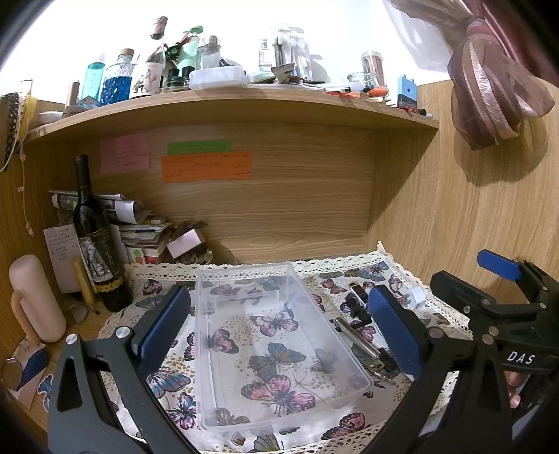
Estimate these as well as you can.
Question: the depth at the dark wine bottle at <94, 241> in centimeters?
Answer: 25.9 centimeters

Question: Need depth of the surface at <361, 306> from the camera. Give it in centimeters.
Answer: 35.9 centimeters

Question: How far is the small white cube at <416, 296> to the dark wine bottle at <94, 241> in centimeters?
Answer: 58.5 centimeters

Question: Checking: how far is the small white cube at <416, 296> from my camera right now in centimeters?
Answer: 33.4 centimeters

Question: What's the camera's distance to the surface at <393, 324> in centimeters?
Answer: 7.7 centimeters

Question: Estimate the distance from the camera to the cluttered shelf at <227, 105>. Give it in centimeters.
Answer: 25.5 centimeters

